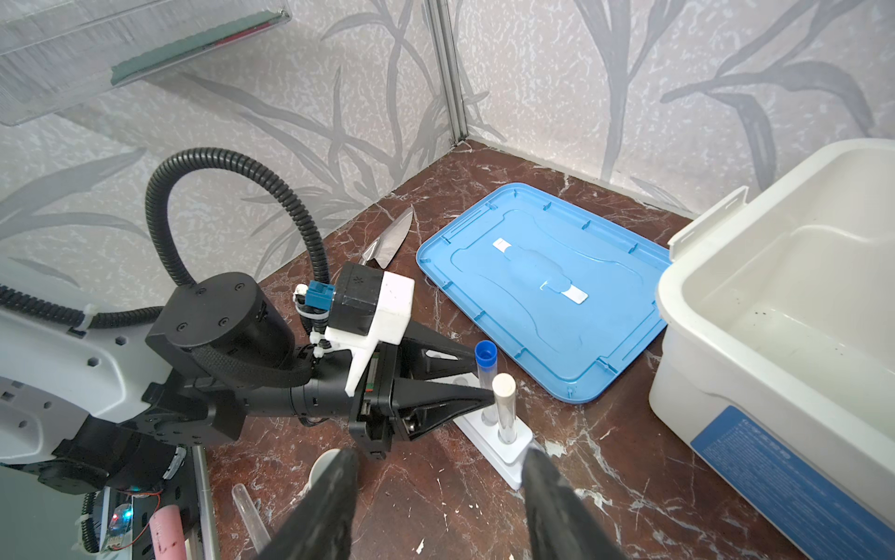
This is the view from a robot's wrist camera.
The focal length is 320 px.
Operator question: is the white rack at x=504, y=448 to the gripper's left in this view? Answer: Nope
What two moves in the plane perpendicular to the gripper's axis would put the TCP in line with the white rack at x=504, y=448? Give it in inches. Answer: It's 2.6 inches right and 6.7 inches down.
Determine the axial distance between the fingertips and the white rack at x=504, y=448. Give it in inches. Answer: I'd say 5.2 inches.
